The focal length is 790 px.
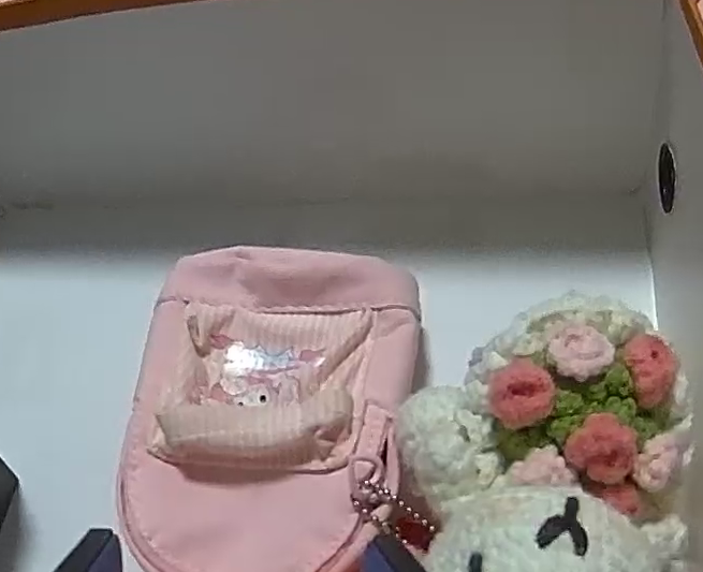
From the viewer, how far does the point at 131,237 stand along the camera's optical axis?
343 mm

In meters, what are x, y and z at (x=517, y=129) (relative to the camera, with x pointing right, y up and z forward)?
(0.062, 0.058, 0.291)

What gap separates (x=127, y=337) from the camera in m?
0.313

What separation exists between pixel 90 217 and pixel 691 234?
256 millimetres

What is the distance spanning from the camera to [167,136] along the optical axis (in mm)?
316

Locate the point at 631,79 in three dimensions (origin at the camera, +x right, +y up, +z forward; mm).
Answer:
(98, 72, 263)

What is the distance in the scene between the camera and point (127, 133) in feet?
1.042

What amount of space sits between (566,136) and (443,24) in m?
0.066

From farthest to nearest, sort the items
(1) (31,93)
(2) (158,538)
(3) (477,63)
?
(1) (31,93)
(3) (477,63)
(2) (158,538)

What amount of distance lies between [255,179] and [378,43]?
90 mm

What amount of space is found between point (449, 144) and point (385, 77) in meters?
0.039

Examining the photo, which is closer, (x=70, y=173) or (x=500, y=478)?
(x=500, y=478)

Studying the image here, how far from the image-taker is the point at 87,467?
279 millimetres

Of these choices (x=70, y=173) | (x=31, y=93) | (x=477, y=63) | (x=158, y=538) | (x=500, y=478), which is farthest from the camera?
(x=70, y=173)

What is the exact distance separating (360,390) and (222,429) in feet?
0.141

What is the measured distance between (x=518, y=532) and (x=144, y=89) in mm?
216

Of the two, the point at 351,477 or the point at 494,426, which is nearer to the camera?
the point at 494,426

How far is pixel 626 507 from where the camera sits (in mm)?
185

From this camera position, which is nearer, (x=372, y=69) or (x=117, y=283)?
(x=372, y=69)

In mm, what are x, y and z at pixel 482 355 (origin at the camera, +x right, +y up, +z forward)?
(34, -18, 208)

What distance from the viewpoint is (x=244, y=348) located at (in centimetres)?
26.0

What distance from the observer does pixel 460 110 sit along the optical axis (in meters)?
0.288

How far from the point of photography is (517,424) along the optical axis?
0.634ft
